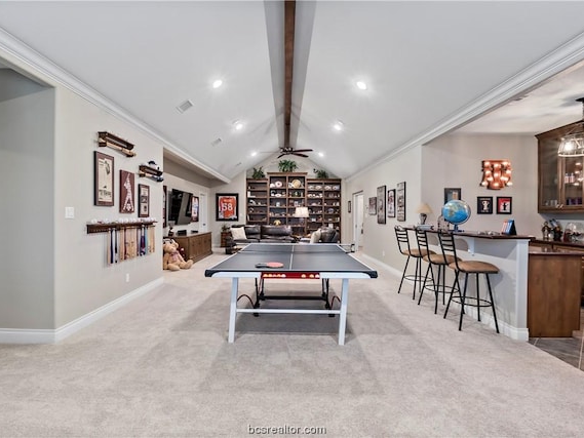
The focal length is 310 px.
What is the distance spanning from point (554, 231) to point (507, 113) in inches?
91.4

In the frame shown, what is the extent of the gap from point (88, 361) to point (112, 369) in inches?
12.1

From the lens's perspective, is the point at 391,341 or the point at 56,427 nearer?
the point at 56,427

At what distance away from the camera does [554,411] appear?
6.31 ft

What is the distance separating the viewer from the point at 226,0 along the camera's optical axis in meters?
2.96

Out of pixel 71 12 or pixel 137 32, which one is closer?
pixel 71 12

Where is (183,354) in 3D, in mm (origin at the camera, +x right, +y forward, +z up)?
(-933, 2651, -1160)

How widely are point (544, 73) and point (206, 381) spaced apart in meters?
3.76

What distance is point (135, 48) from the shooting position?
305 centimetres

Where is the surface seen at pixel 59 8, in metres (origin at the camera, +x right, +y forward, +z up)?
(-1.77, 2.33, 1.59)

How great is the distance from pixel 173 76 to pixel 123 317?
2.95 m

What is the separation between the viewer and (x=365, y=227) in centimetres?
896

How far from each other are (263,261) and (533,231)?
5116mm

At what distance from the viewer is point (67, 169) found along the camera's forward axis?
3035mm

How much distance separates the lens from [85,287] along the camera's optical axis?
10.9ft

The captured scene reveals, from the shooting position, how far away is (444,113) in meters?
4.25

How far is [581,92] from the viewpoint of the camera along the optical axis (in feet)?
12.3

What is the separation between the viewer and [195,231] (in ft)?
29.3

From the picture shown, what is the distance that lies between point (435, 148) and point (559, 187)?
6.43ft

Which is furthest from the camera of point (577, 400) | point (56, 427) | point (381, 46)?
point (381, 46)

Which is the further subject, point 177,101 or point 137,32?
point 177,101

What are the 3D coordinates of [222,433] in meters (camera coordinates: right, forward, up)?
(-0.38, 1.69, -1.17)

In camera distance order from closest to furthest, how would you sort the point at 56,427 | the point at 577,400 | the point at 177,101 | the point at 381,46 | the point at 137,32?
the point at 56,427 < the point at 577,400 < the point at 137,32 < the point at 381,46 < the point at 177,101
